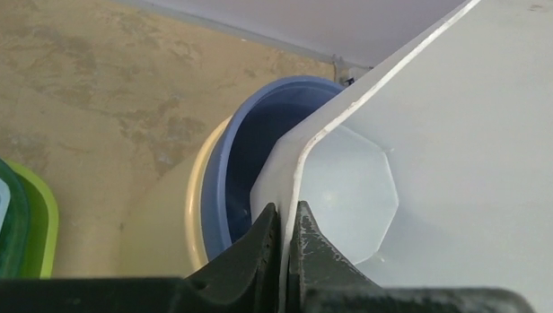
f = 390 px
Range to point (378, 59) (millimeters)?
929
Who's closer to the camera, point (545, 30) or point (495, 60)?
point (545, 30)
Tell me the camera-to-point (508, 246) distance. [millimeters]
239
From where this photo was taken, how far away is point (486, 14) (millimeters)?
151
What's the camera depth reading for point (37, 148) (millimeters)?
470
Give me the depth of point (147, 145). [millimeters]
549
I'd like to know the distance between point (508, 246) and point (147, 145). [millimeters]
457
